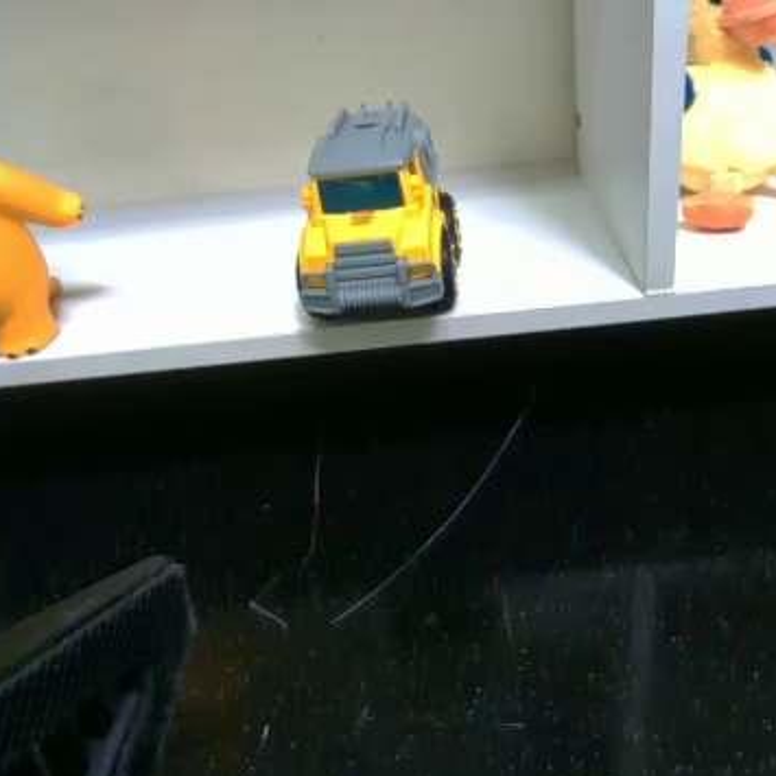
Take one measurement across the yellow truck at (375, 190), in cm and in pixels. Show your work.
Actual size ≈ 7.8 cm
Edges: (372, 111), (380, 316)
Size in pixels = √((380 − 372)² + (316 − 111)²) = 205 px
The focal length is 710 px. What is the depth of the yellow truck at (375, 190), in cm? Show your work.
Depth = focal length × actual size ÷ size in pixels = 710 × 7.8 ÷ 205 = 27.0 cm
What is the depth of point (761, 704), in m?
0.244
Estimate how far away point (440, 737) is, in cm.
24.4
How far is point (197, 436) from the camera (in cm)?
40.7
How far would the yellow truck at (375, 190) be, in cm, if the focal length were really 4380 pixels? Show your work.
Depth = focal length × actual size ÷ size in pixels = 4380 × 7.8 ÷ 205 = 166.7 cm
